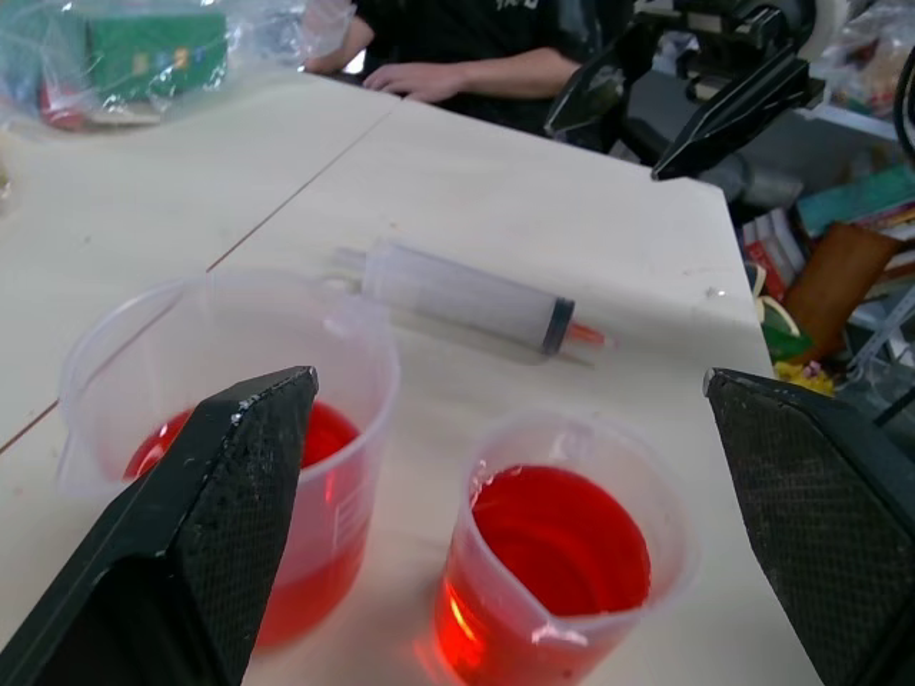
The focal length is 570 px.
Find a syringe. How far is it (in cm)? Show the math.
Pixel: (418, 282)
Opposite edges: (335, 256), (603, 341)
Size in pixels = √((603 - 335)² + (341 - 256)²) = 281 px
Real size ≈ 18.7 cm
Depth = focal length · real size / size in pixels = 570 · 18.7 / 281 = 37.9 cm
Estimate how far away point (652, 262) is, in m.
0.471
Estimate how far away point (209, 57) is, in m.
0.521
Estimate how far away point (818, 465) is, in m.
0.071
